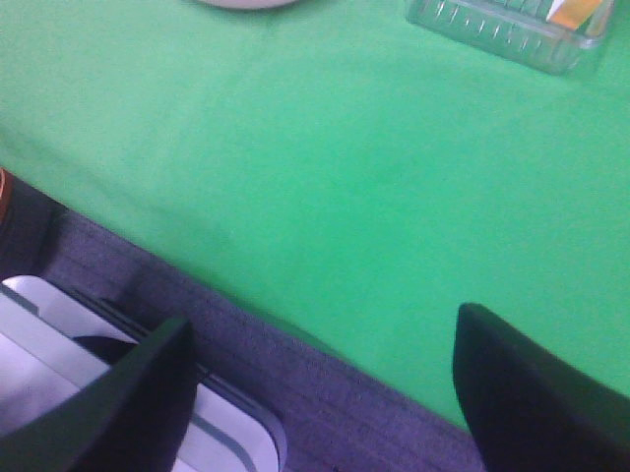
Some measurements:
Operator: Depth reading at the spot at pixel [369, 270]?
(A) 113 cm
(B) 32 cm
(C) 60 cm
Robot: B
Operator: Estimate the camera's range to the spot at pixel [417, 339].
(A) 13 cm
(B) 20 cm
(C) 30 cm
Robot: C
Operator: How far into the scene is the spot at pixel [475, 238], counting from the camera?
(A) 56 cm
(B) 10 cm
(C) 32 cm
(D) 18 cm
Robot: C
